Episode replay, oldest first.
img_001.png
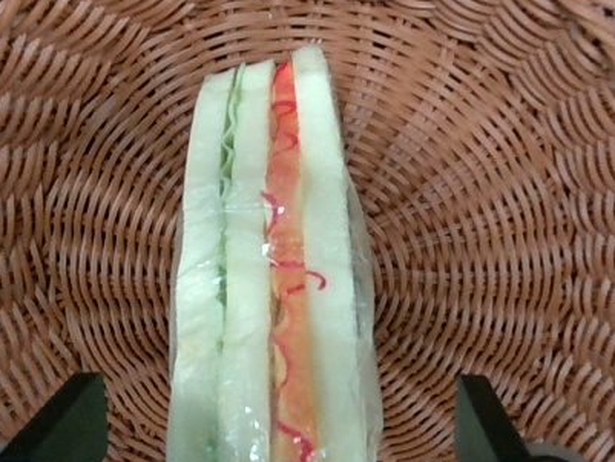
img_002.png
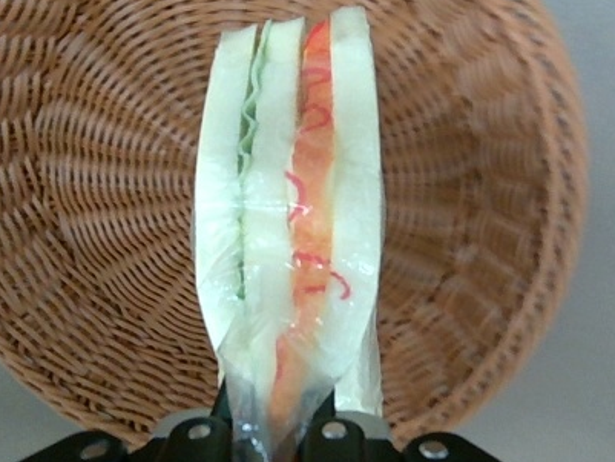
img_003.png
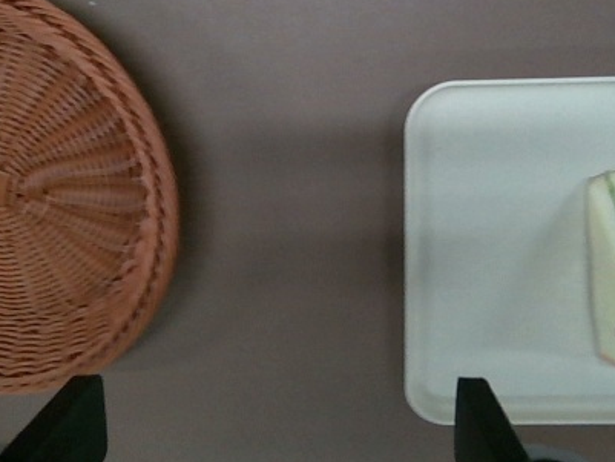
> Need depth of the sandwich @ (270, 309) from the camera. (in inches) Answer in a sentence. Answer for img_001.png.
That's 6.2 inches.
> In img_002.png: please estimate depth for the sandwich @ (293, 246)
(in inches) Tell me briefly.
Estimated at 6.0 inches.
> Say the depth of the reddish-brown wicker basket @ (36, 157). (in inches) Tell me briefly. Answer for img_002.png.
12.0 inches.
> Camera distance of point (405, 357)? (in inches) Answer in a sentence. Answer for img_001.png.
It's about 10.0 inches away.
